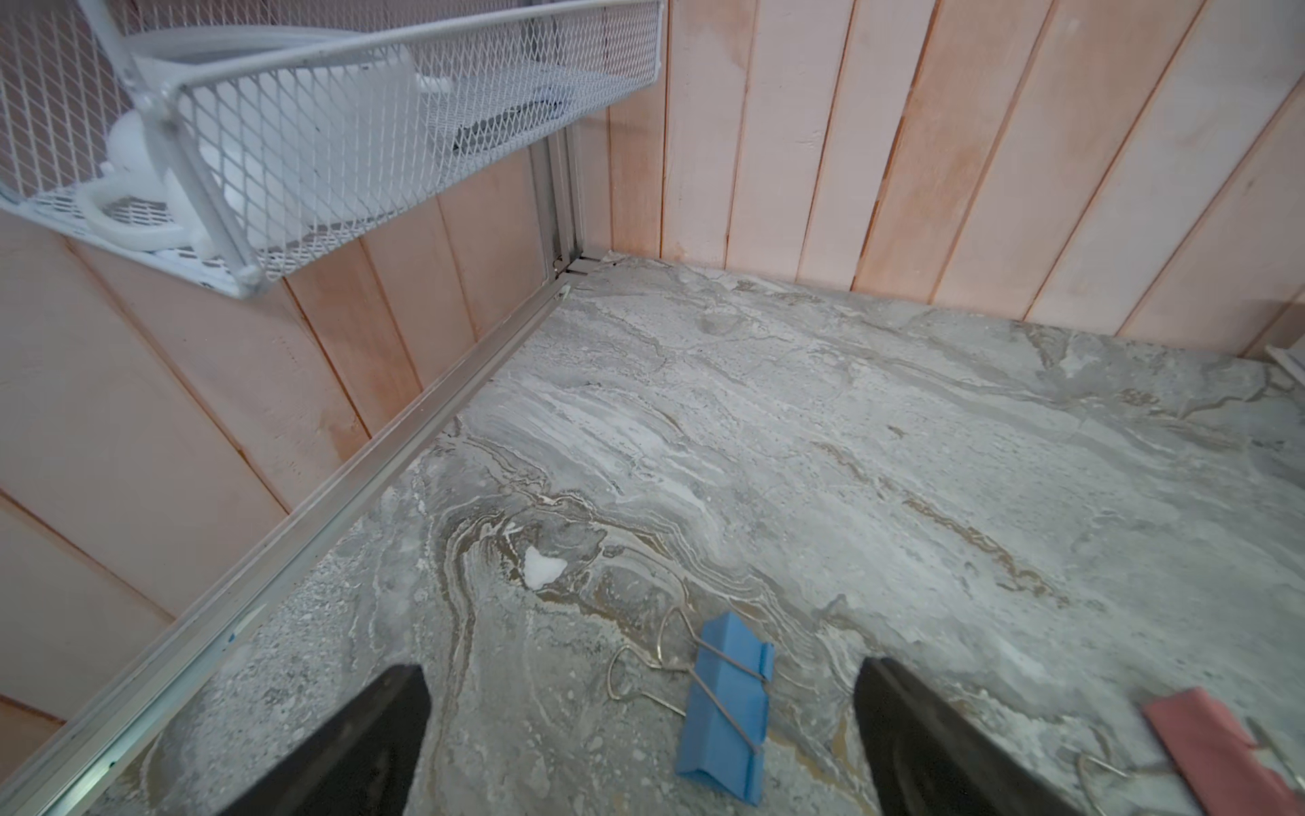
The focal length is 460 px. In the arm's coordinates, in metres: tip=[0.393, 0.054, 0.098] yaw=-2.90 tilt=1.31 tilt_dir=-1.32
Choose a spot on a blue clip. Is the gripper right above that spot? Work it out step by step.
Blue clip: pixel (728, 706)
Going straight down, the gripper lands at: (644, 786)
Offset right in the picture ≈ 0.029 m
Offset up in the picture ≈ 0.019 m
Picture right, in the arm's axes = (cos(yaw), sin(yaw)) = (cos(-2.90), sin(-2.90)) = (-0.971, -0.239)
Picture up, in the arm's axes = (-sin(yaw), cos(yaw)) = (0.239, -0.971)
Move = offset right × picture right + offset up × picture up = 0.029 × (-0.971, -0.239) + 0.019 × (0.239, -0.971) = (-0.024, -0.025) m
Target = tip + move = (0.393, 0.054) + (-0.024, -0.025) = (0.369, 0.029) m
Length of the move = √((-0.024)² + (-0.025)²) = 0.035 m
Lined up (within 0.02 m)? 0.035 ≥ 0.02, so no
